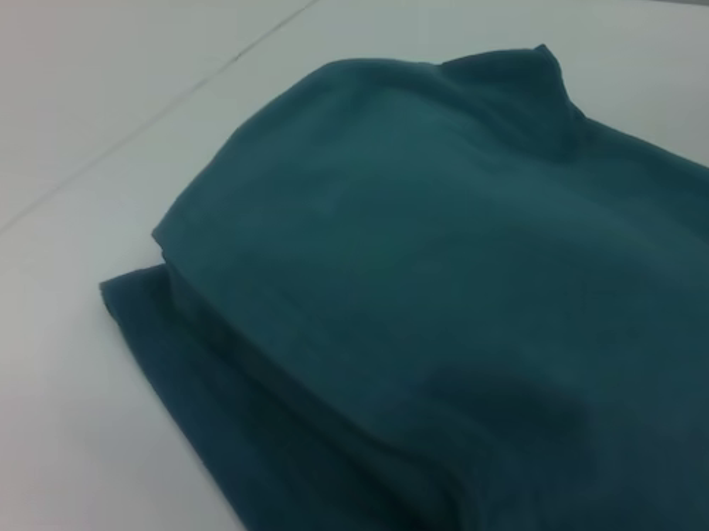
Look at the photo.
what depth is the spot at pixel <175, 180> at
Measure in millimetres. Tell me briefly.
The spot at pixel <175, 180> sits 448 millimetres from the camera.
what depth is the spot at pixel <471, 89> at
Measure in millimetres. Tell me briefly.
The spot at pixel <471, 89> sits 383 millimetres from the camera.
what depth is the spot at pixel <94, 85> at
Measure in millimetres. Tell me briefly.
The spot at pixel <94, 85> sits 552 millimetres from the camera.
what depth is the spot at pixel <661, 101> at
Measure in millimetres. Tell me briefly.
The spot at pixel <661, 101> sits 497 millimetres from the camera.
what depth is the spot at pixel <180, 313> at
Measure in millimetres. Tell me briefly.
The spot at pixel <180, 313> sits 332 millimetres from the camera.
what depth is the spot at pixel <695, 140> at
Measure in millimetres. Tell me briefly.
The spot at pixel <695, 140> sits 458 millimetres from the camera.
